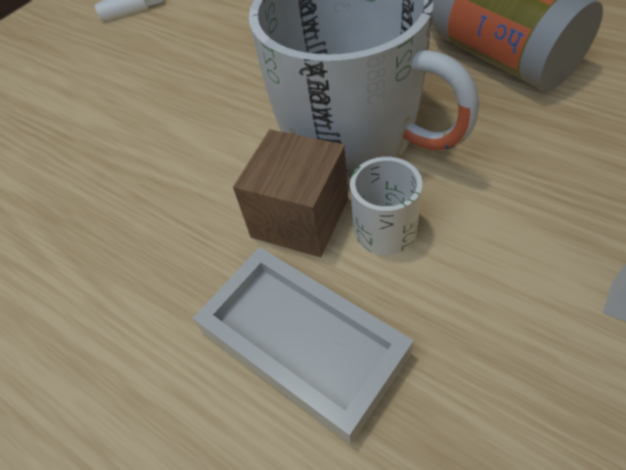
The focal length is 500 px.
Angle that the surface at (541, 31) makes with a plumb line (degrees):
39
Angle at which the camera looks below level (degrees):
54
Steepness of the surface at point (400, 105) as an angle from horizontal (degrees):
87
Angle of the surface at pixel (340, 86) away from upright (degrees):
1
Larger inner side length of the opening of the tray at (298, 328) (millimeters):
77
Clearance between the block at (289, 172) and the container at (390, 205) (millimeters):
9
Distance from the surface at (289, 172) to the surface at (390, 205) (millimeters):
65
